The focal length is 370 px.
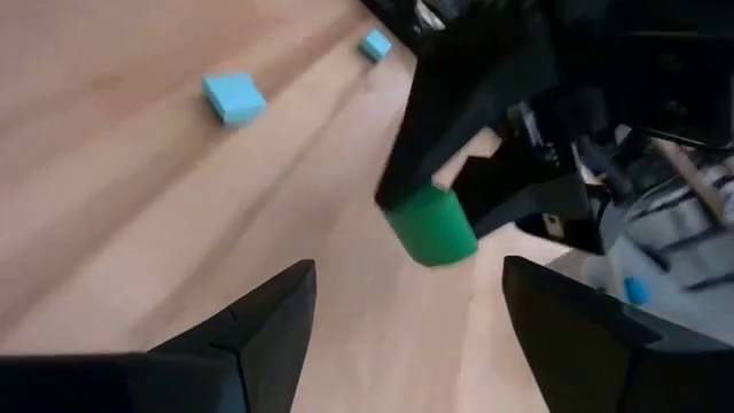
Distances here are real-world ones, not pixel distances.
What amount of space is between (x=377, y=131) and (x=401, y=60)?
0.167 m

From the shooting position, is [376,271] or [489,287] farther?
[489,287]

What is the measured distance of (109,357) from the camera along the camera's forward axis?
0.117 feet

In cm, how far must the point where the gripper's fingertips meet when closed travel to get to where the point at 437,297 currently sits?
21.0

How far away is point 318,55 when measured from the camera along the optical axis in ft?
1.200

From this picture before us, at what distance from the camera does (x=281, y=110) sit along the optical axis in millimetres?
296

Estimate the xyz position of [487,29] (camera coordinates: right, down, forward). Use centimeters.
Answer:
(4.3, -6.4, 13.2)

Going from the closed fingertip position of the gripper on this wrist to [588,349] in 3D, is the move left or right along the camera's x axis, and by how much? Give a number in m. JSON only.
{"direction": "right", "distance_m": 0.029}

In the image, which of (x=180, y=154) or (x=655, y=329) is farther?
(x=180, y=154)

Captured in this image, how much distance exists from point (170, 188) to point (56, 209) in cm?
5.2

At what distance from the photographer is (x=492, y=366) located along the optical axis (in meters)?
0.307

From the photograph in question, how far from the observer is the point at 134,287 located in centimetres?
17.5

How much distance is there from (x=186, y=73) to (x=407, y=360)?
251 mm

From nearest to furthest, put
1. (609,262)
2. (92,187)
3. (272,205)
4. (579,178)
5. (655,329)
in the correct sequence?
1. (655,329)
2. (579,178)
3. (92,187)
4. (272,205)
5. (609,262)

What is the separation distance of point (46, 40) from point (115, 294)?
0.151 meters

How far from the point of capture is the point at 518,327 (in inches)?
3.60

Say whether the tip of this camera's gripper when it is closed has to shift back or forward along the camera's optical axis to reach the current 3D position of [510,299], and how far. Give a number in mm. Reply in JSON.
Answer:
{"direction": "back", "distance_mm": 18}

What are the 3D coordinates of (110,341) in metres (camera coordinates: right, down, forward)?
(-0.113, 0.058, 0.160)

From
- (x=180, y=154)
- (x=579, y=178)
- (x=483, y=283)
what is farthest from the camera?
(x=483, y=283)

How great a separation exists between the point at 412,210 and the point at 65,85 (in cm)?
20.5

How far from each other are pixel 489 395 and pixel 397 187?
0.770ft

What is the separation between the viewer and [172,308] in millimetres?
181

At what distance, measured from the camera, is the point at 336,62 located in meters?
0.381

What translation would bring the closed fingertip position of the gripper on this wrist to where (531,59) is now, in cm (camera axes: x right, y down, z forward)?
(4.6, -7.0, 1.8)

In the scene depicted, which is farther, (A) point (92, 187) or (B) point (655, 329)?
(A) point (92, 187)

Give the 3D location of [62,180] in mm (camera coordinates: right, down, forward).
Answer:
(-148, -14, 177)

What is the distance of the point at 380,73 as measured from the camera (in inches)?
16.79
